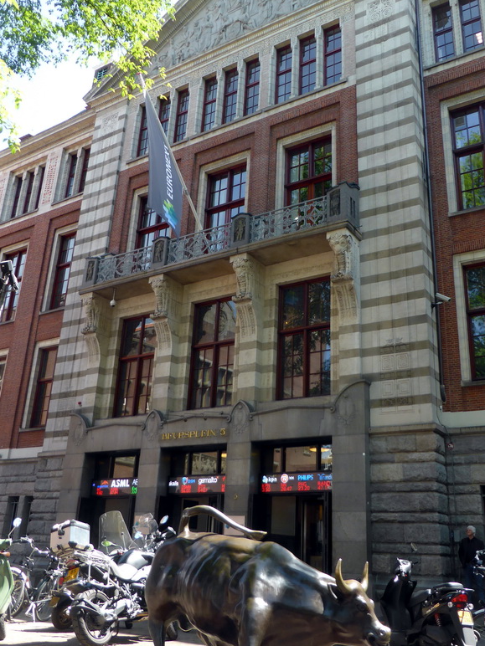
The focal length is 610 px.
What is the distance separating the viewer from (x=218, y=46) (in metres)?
23.9

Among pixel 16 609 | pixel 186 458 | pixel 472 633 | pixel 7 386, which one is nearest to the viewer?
pixel 472 633

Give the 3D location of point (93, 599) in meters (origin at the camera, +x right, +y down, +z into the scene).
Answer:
(-2.41, 4.48, 10.04)

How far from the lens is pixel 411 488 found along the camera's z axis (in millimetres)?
14695

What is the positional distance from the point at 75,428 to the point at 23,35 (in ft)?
41.9

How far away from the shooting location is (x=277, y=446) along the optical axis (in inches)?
692

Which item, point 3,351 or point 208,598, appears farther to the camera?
point 3,351

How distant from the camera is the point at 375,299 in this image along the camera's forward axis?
16.7 m

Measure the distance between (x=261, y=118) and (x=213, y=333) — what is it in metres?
7.91

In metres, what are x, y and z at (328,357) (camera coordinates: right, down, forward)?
(2.49, 1.00, 17.43)

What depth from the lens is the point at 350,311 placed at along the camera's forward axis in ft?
55.3

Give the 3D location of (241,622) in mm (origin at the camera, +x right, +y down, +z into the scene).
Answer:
(-4, 2624, 5378)

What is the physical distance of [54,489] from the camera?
21.9m

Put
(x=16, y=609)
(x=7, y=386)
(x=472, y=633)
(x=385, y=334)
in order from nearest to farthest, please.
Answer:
(x=472, y=633)
(x=16, y=609)
(x=385, y=334)
(x=7, y=386)

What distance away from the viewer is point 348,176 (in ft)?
61.0

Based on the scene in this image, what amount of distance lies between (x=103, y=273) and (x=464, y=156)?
13.1 meters

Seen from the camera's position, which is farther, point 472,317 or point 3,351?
point 3,351

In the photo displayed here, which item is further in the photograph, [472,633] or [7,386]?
[7,386]

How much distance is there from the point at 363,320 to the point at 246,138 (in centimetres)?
898

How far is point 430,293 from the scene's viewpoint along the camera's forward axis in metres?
16.3

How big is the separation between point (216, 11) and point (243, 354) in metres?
15.2

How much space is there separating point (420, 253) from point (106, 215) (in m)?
13.6

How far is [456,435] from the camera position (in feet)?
50.2
